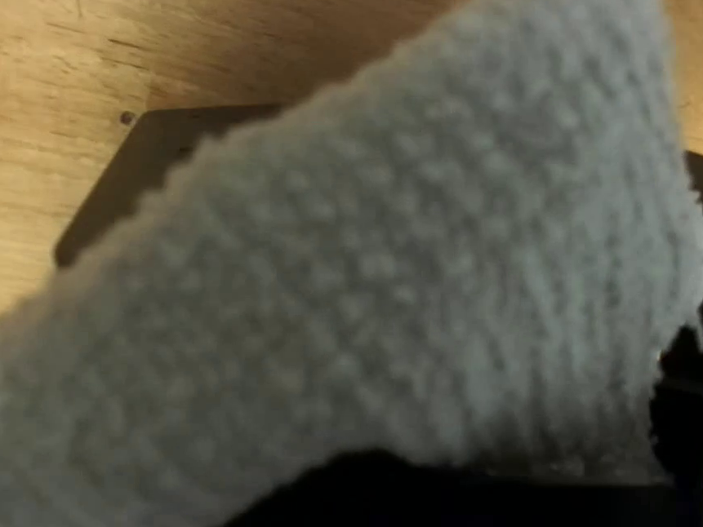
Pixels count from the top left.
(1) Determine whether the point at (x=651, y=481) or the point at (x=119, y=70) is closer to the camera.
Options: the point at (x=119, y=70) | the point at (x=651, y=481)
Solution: the point at (x=651, y=481)
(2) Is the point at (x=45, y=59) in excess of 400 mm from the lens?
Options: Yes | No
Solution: No
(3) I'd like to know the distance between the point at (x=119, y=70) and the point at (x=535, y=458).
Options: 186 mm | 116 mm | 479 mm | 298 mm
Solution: 186 mm
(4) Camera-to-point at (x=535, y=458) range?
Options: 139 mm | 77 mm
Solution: 77 mm
